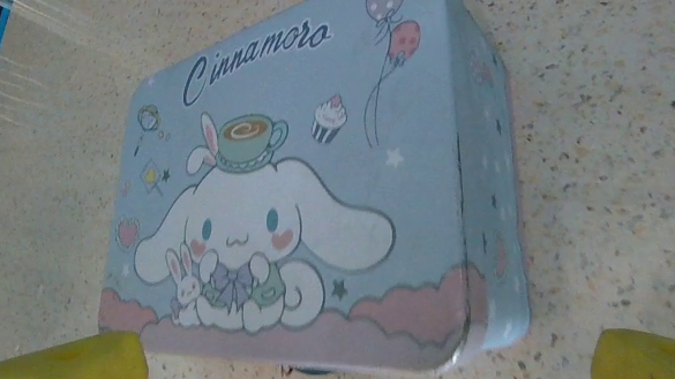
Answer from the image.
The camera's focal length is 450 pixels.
**What is the depth gap between the gripper fingertips and the tin lid at <313, 171>, along the approach direction only (m)? Number only.**
0.066

**Which way should I jog the tool to line it up with the tin lid at <313, 171>, left or right?**
left

**Tell me the up/down offset of the tin lid at <313, 171> relative to the end effector's line of sight in the wrist image. Answer in m. Number only. Count down as positive.**
-0.011

